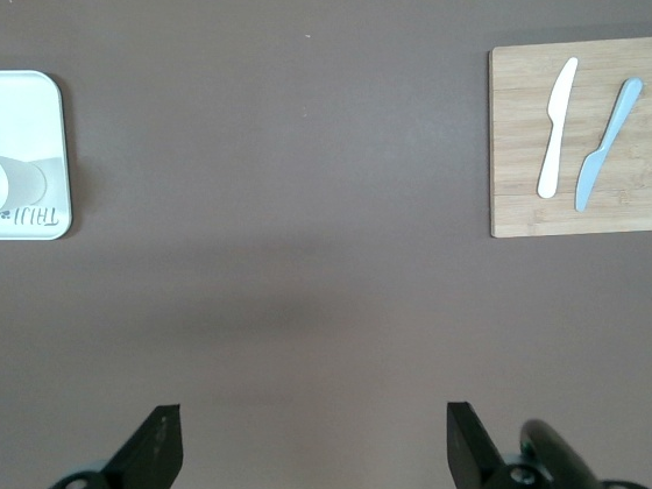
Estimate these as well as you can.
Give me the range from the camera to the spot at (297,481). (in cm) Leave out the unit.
65.9
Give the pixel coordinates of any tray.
(15,105)
